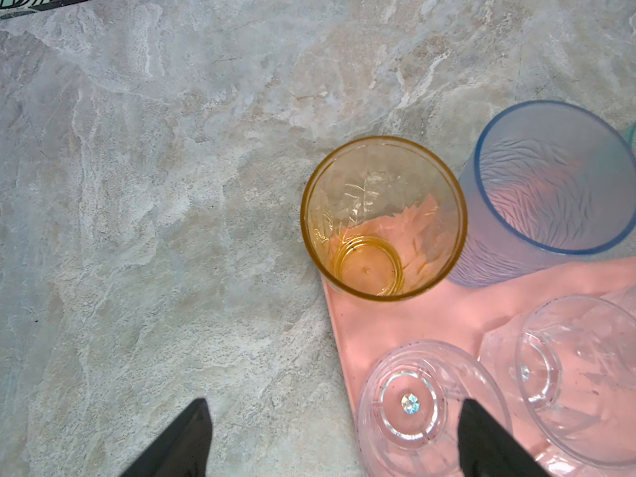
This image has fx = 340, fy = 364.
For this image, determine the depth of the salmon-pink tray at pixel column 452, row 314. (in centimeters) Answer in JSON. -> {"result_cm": 29.0}
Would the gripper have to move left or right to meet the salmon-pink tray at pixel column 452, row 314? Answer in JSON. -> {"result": "right"}
